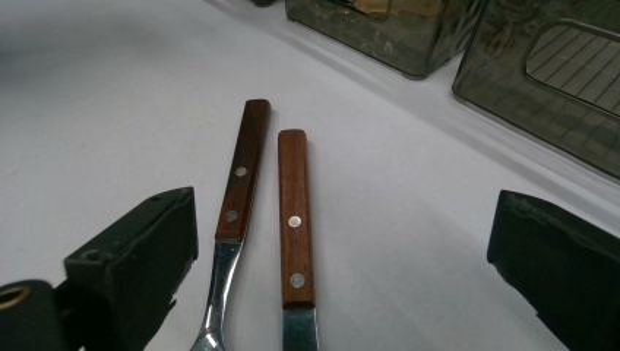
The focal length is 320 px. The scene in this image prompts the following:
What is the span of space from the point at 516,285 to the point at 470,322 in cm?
4.9

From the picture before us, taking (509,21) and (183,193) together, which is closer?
(183,193)

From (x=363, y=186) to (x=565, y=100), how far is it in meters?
0.11

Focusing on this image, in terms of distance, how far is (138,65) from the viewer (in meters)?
0.25

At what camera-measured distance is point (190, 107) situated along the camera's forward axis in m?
0.21

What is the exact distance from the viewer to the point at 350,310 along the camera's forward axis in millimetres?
126

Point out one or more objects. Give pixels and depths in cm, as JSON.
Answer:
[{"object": "wooden-handled knife", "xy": [293, 212], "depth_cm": 14.6}, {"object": "wooden-handled fork", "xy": [239, 182], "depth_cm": 16.0}]

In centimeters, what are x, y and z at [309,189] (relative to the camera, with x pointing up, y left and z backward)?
(-0.7, 0.0, -16.6)

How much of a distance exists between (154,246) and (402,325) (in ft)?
0.32

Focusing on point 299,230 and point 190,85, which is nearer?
point 299,230

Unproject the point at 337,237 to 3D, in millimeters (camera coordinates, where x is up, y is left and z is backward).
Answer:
(-29, -13, -148)

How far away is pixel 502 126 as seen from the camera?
0.19 metres

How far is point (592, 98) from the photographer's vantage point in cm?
15.2

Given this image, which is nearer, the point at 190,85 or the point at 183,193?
the point at 183,193

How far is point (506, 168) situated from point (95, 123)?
0.25 metres

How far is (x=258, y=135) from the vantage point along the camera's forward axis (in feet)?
0.59

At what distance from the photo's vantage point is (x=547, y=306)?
0.07 metres

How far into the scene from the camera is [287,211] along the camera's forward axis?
147 millimetres
